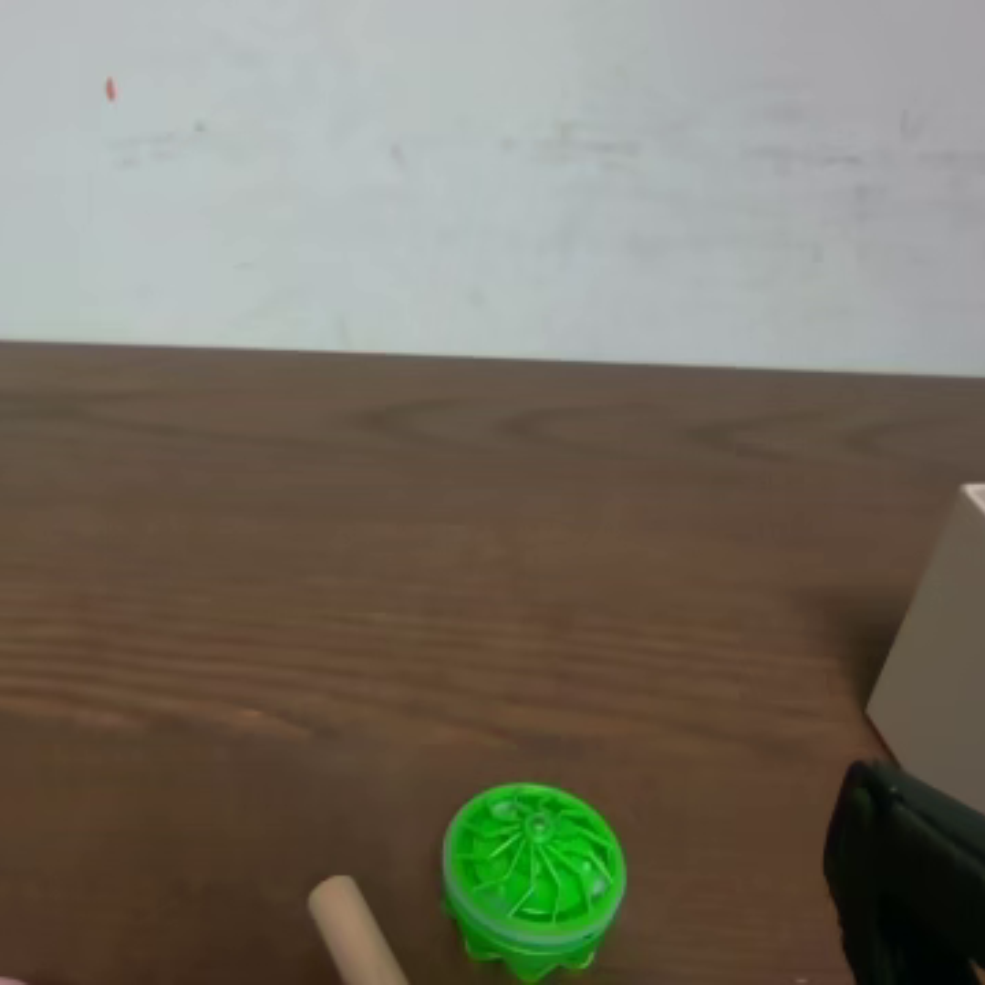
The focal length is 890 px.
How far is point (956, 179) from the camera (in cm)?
53.4
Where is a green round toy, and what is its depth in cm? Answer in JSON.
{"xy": [534, 874], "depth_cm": 24.2}
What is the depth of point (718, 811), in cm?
29.5
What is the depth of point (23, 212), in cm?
57.1
